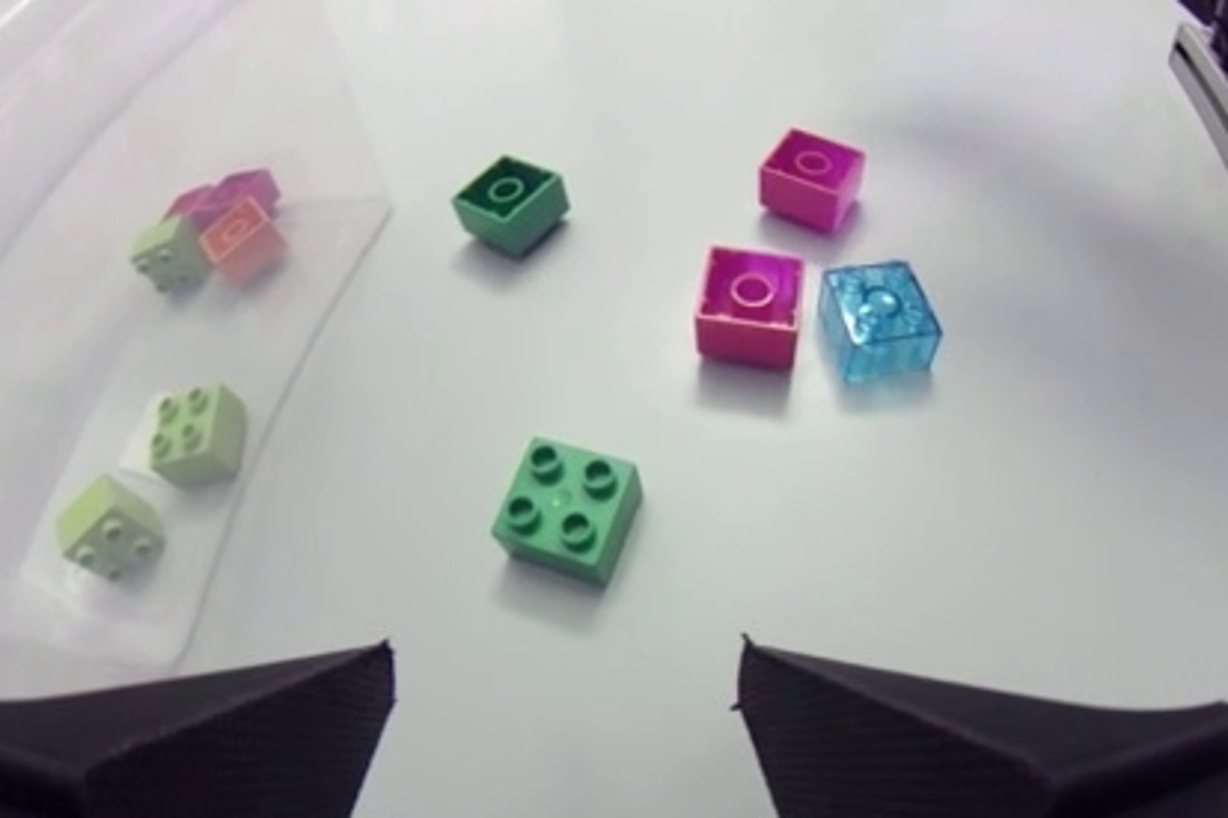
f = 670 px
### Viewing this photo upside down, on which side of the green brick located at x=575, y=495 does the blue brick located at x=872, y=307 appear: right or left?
Left

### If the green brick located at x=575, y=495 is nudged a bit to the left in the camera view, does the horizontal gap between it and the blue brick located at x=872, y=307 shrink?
No

